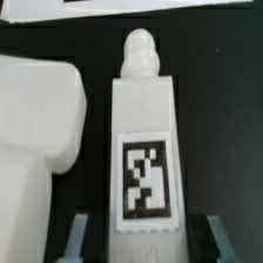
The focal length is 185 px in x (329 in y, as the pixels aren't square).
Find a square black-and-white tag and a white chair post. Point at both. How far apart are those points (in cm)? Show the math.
Square black-and-white tag: at (146, 176), depth ≈ 7.2 cm
White chair post: at (143, 118), depth ≈ 8.0 cm
Offset across the image ≈ 1.3 cm
Depth offset = 8.0 - 7.2 = 0.8 cm
Straight-line distance = sqrt(offset across the image^2 + depth offset^2) = sqrt(1.3^2 + 0.8^2) = 1.5 cm
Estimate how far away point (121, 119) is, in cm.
8.1
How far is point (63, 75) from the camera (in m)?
0.106
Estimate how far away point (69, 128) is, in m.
0.096
